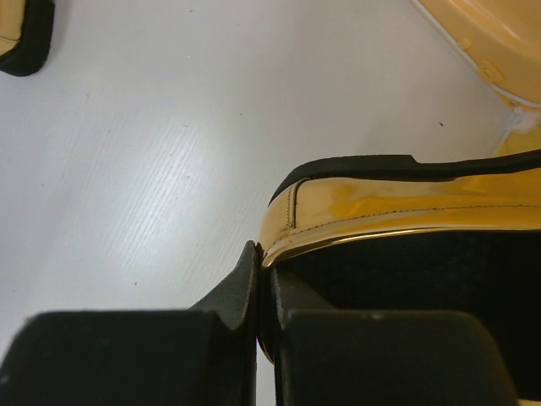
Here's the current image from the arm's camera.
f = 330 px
What depth does the camera see the spot at pixel (298, 342) at?
=> 3.5 centimeters
What depth does the camera see the spot at pixel (358, 115) at?
=> 33.0 centimeters
What depth does the camera see the spot at pixel (276, 103) at?
=> 33.4 centimeters
What depth does the camera see the spot at pixel (507, 41) at?
=> 26.0 centimeters
What depth does the camera see the spot at pixel (294, 215) at?
=> 13.2 centimeters
What depth does the camera see the spot at pixel (54, 141) at?
=> 35.6 centimeters
Is the spot at pixel (371, 196) less than 30 centimeters from the camera?
=> Yes
How much is the distance from the spot at pixel (371, 196) to the spot at pixel (358, 115)?
=> 21.5 centimeters
